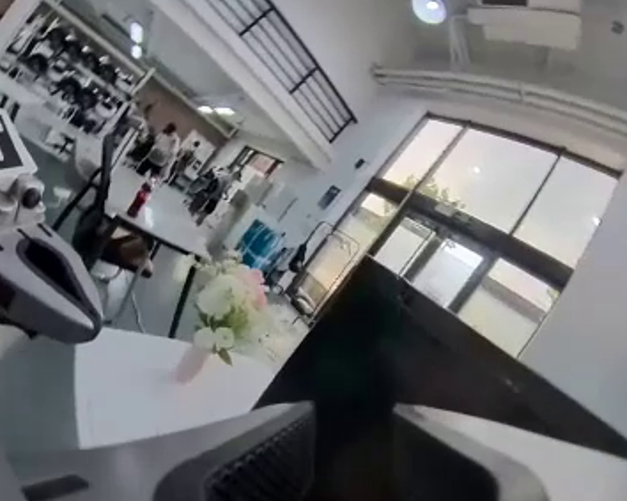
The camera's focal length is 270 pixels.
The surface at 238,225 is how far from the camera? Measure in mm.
5281 mm
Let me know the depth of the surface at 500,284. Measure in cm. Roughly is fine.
279 cm
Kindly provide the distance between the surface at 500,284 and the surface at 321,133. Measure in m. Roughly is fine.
3.93 m
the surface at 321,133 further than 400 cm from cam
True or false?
true
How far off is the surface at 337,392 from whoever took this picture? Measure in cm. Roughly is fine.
22 cm
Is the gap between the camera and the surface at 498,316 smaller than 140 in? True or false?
true
